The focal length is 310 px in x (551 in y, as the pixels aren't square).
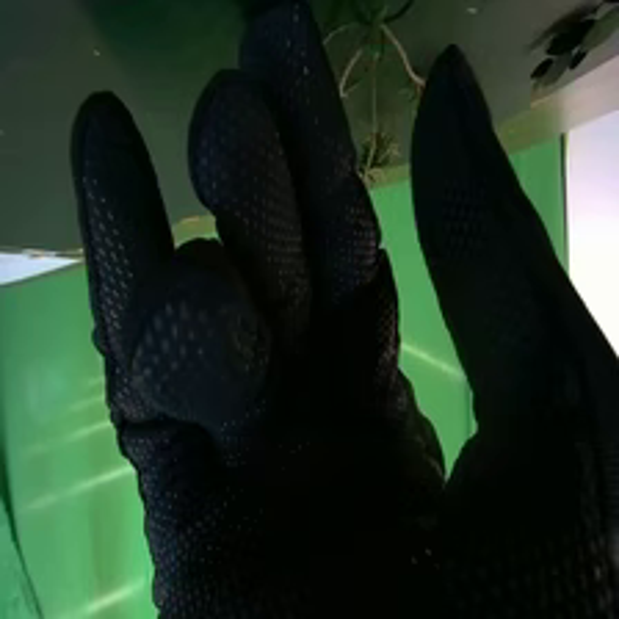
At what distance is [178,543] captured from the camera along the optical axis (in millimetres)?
78

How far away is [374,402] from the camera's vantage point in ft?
0.28

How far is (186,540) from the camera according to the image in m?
0.08

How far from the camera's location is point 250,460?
0.251 ft

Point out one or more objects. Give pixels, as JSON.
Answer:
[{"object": "green sprig", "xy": [377, 150]}]
